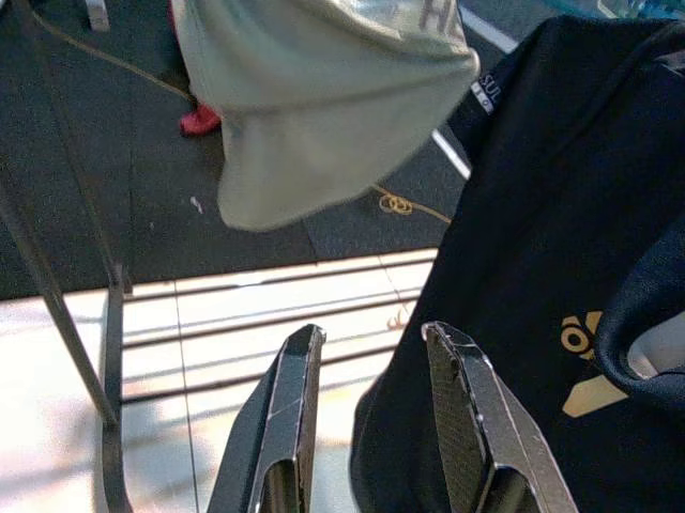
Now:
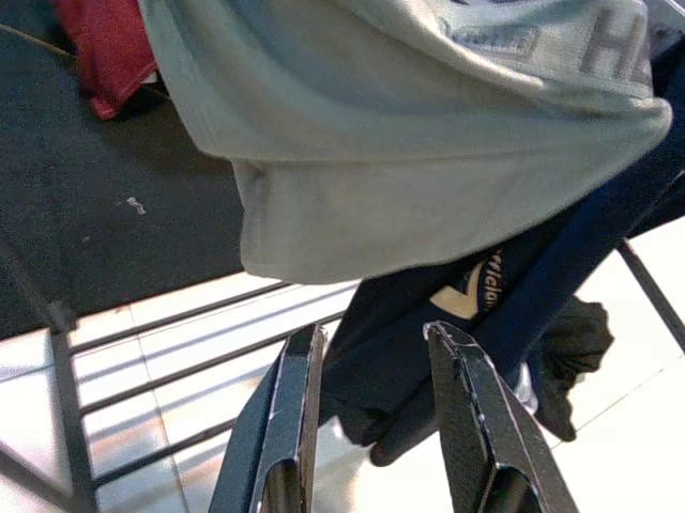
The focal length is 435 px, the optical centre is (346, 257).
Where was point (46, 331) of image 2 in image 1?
[107, 291]
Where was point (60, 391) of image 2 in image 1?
[108, 331]
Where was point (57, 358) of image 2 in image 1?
[111, 305]
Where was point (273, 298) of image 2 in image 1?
[297, 292]
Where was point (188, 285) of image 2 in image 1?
[227, 272]
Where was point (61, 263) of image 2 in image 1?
[128, 241]
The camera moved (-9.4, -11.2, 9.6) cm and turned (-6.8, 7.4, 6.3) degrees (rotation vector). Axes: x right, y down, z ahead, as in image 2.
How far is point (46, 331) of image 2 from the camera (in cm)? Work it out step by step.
Match in image 1: (107, 291)
Lens distortion: small
Corrected for the turn = (107, 291) rotated by (6.8, -7.4, -6.3) degrees = (33, 271)
Disparity in y = 271 - 331 = -60 px
Pixels from centre = 271 - 257 = 14 px
Depth = (focal length * move down - pixels from centre * move ahead) / disparity = (435 * (-11.2) - 14 * 9.6) / (-60) = (-4872 - 134.4) / (-60) = -5006.4 / (-60) = 83.4 cm
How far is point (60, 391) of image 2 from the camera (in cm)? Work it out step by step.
Match in image 1: (108, 331)
Lens distortion: small
Corrected for the turn = (108, 331) rotated by (6.8, -7.4, -6.3) degrees = (42, 313)
Disparity in y = 313 - 391 = -78 px
Pixels from centre = 313 - 257 = 56 px
Depth = (focal length * move down - pixels from centre * move ahead) / disparity = (435 * (-11.2) - 56 * 9.6) / (-78) = (-4872 - 537.6) / (-78) = -5409.6 / (-78) = 69.4 cm
